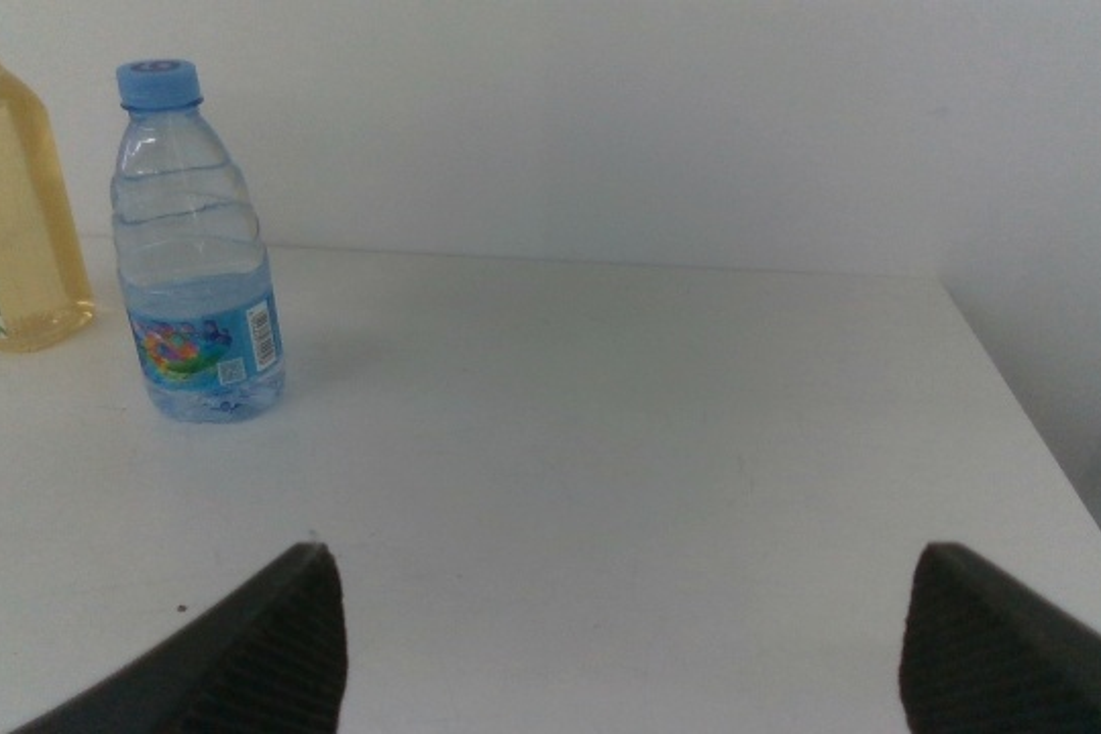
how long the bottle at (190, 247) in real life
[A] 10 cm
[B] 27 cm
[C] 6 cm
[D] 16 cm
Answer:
D
